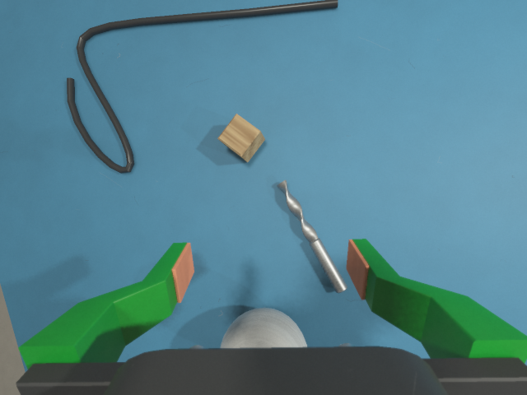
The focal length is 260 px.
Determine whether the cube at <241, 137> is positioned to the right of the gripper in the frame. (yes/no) no
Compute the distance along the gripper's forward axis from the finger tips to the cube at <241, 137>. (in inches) about 4.5 inches
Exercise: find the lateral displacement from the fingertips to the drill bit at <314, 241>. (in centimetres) 3.9 centimetres to the right
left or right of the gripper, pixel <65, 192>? left
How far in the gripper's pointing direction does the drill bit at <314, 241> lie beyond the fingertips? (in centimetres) about 8.5 centimetres
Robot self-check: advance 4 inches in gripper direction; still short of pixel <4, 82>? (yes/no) yes
